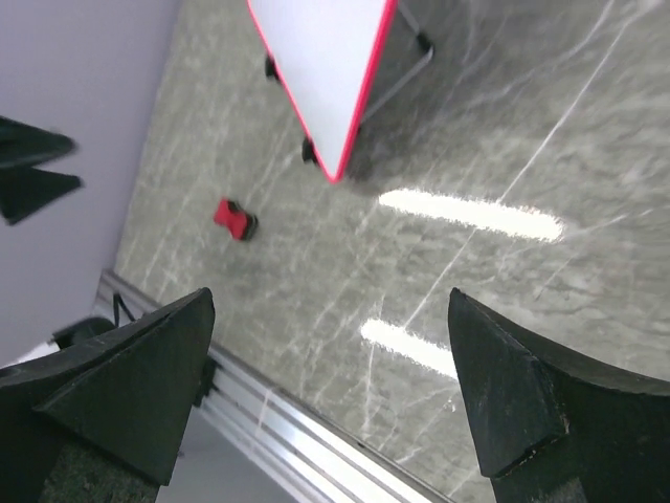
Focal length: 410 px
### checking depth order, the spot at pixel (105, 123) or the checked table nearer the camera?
Not in view

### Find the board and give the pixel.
(328, 75)

